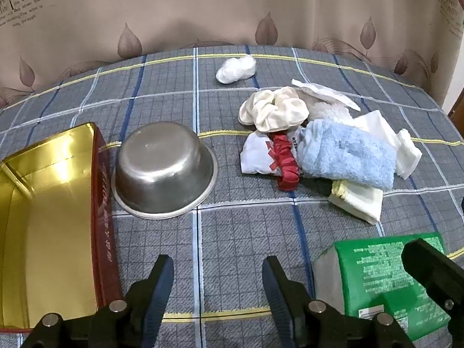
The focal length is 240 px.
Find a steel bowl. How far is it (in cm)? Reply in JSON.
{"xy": [166, 169], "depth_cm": 22.3}
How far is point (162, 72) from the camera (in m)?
0.389
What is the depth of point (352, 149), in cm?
21.1
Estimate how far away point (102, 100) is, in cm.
35.4
